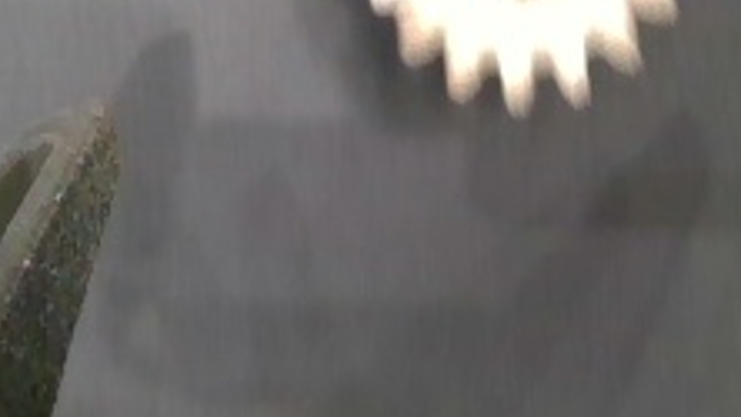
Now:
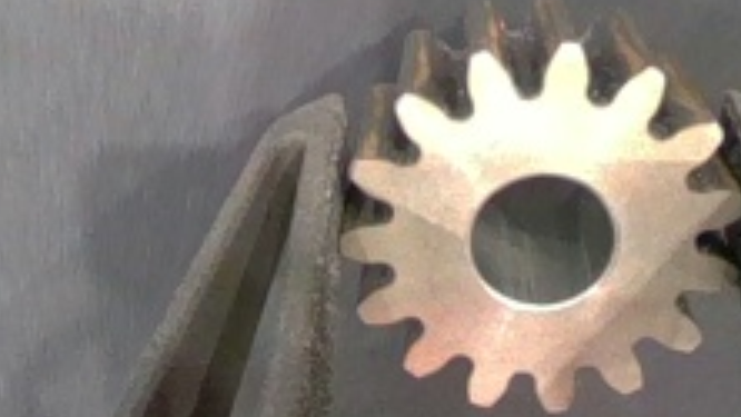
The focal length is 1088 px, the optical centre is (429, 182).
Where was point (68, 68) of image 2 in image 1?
out of view
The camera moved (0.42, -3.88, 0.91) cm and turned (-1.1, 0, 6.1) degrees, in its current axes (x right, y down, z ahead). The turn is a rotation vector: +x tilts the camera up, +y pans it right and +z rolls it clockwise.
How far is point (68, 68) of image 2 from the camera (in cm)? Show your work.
Same point in image 1: out of view, so can't triangulate
Depth ≈ 14.8 cm
